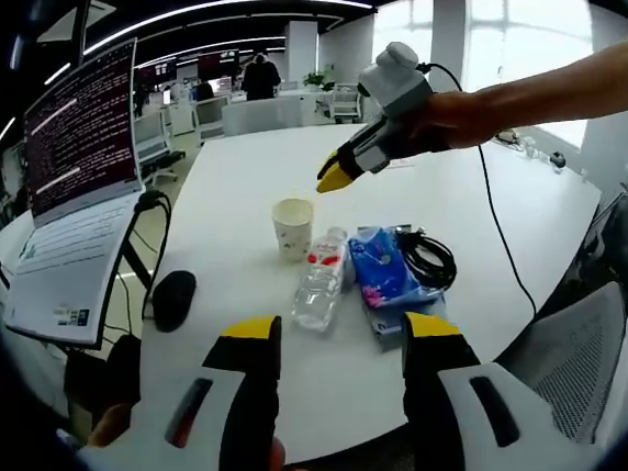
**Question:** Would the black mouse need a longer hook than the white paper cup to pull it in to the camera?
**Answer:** no

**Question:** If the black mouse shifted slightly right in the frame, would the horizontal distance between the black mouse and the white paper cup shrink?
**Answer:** yes

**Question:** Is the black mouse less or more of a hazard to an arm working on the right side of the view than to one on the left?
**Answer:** less

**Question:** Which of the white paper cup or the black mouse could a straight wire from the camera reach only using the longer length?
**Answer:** the white paper cup

